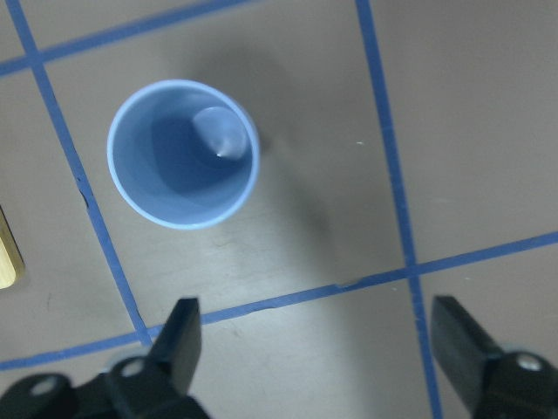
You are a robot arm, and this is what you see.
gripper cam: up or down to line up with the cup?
up

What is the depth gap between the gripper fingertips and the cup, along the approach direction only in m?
0.161 metres

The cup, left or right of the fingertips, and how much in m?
left 0.093 metres

